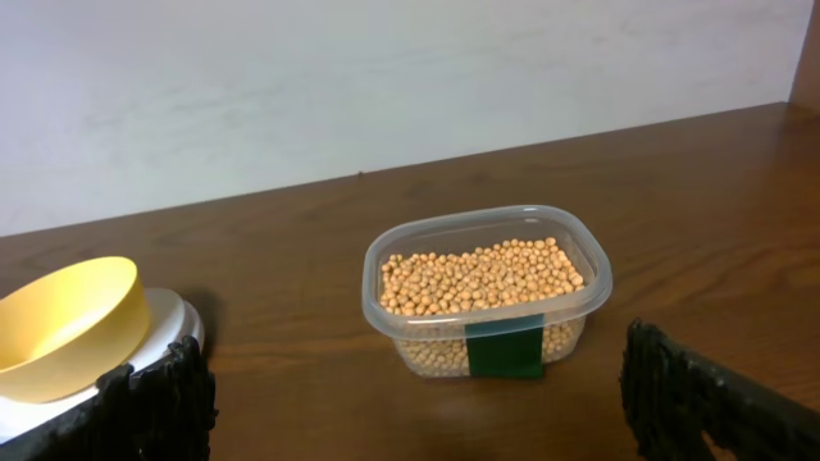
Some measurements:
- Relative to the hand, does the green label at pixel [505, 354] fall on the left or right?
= right
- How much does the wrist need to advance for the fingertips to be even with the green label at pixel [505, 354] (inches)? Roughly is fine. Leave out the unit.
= 5
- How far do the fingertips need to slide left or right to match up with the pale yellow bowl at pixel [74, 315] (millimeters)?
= left 274
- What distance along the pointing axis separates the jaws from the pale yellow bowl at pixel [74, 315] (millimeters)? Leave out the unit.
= 205
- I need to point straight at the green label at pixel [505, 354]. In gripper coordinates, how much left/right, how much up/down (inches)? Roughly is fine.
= right 2 / down 4
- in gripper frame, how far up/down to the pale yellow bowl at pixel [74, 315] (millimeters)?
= down 136
